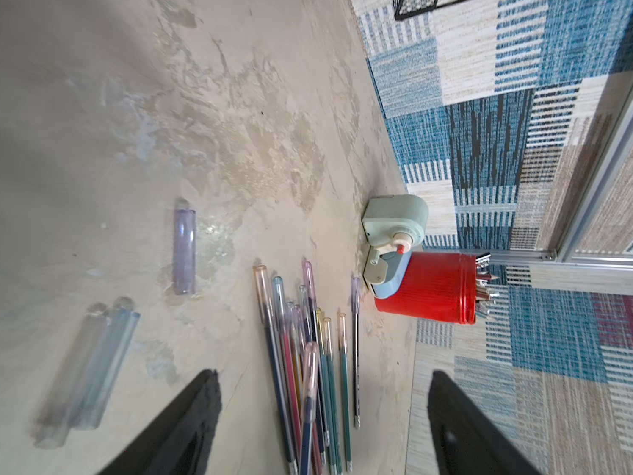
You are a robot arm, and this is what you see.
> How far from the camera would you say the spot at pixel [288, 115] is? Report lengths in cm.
26.4 cm.
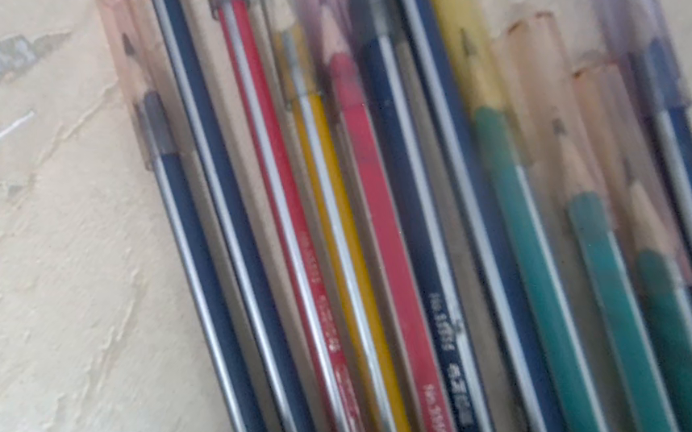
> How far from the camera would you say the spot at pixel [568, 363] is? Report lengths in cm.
12.2 cm.
